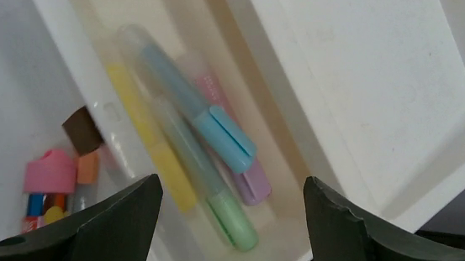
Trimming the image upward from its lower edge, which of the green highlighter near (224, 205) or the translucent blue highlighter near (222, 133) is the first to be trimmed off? the green highlighter
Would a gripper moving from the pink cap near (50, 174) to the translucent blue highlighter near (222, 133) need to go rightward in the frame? yes
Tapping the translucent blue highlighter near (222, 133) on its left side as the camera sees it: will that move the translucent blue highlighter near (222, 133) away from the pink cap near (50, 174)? yes
